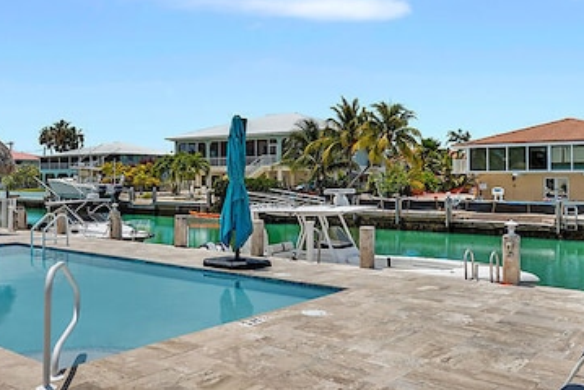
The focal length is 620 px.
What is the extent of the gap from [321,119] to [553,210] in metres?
19.3

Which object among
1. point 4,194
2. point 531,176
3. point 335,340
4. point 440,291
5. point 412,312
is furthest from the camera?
point 531,176

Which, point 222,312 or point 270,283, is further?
point 270,283

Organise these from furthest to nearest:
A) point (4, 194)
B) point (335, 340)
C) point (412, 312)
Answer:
point (4, 194)
point (412, 312)
point (335, 340)

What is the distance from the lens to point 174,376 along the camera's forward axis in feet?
15.6

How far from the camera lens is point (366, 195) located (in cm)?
3714

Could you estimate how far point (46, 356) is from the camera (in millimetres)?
4369

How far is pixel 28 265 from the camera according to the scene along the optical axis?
11.5 meters

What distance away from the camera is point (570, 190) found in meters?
33.8

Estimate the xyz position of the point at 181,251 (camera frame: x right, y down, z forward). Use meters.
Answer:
(-2.24, 1.13, 12.37)

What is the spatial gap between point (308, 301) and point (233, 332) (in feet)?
5.89

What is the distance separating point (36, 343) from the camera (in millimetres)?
6655

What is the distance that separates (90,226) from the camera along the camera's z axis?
25816 millimetres

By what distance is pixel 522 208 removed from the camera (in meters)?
31.0

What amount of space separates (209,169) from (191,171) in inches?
63.5

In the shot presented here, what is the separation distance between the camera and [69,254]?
1251 cm

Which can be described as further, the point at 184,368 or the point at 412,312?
the point at 412,312

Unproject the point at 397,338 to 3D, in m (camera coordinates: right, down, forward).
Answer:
(0.97, 1.34, 5.94)

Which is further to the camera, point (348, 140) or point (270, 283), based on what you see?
point (348, 140)

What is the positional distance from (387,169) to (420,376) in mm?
35105

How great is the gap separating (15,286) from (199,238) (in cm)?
1720

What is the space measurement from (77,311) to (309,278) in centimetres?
488

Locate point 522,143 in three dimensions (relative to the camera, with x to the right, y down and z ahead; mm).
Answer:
(12344, -2790, 34488)
